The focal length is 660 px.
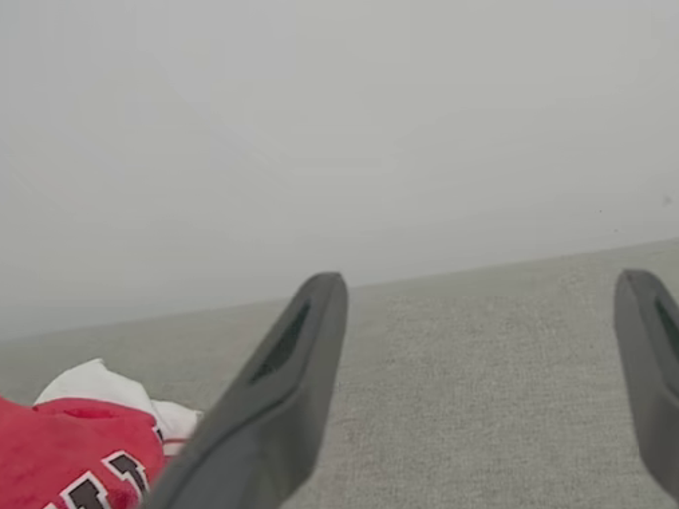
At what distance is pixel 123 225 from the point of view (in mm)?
676

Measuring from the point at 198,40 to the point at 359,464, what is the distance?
396 mm

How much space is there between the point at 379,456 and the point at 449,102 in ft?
1.11

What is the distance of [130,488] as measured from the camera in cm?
29.1

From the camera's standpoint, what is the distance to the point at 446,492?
0.30m

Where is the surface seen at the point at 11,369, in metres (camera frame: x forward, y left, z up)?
(0.540, 0.232, -0.080)

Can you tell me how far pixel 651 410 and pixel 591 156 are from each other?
0.54 metres

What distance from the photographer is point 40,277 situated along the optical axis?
71.6 cm

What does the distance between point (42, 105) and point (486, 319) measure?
449mm

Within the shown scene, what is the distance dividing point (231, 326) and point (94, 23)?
290 mm

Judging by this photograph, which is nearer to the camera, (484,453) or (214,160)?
(484,453)

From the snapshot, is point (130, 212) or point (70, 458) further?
point (130, 212)

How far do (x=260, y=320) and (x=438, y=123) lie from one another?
0.753ft

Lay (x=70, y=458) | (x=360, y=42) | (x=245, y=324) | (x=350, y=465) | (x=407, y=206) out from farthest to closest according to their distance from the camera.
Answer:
(x=407, y=206)
(x=360, y=42)
(x=245, y=324)
(x=350, y=465)
(x=70, y=458)

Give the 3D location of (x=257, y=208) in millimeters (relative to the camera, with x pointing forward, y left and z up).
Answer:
(647, 74, 44)

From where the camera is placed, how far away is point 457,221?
0.62m

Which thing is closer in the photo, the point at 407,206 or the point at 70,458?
the point at 70,458

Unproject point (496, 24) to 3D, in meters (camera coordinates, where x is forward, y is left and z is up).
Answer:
(0.534, -0.131, 0.194)

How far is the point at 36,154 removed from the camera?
2.149 ft

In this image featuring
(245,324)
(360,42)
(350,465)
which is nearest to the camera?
(350,465)

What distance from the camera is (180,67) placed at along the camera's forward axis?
1.953 feet

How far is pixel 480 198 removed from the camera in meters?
0.61

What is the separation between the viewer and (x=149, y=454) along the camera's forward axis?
307 millimetres
